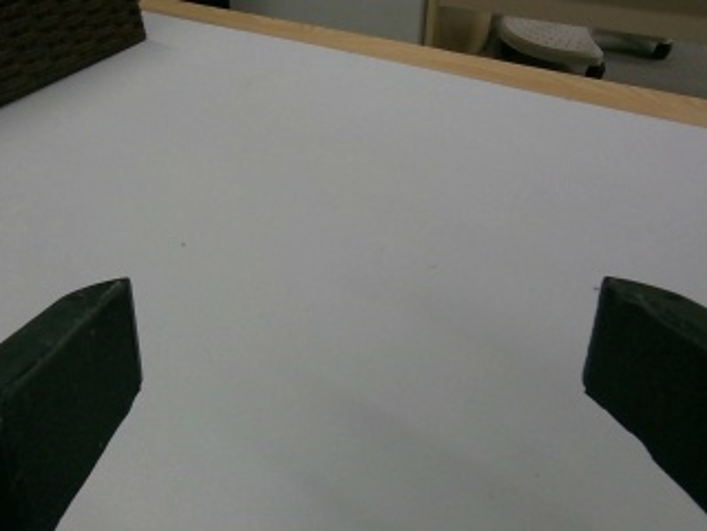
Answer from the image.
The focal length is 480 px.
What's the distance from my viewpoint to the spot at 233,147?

337mm

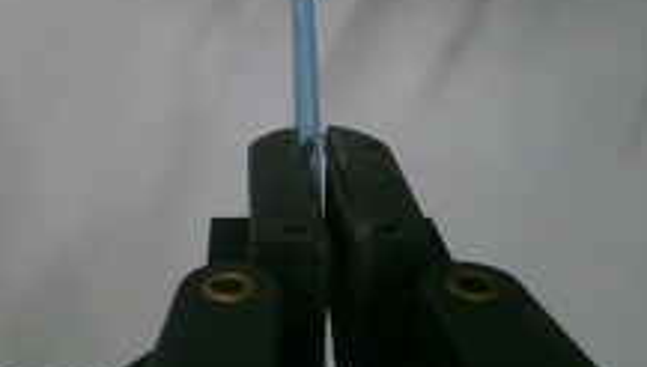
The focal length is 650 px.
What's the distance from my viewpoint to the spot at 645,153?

168mm

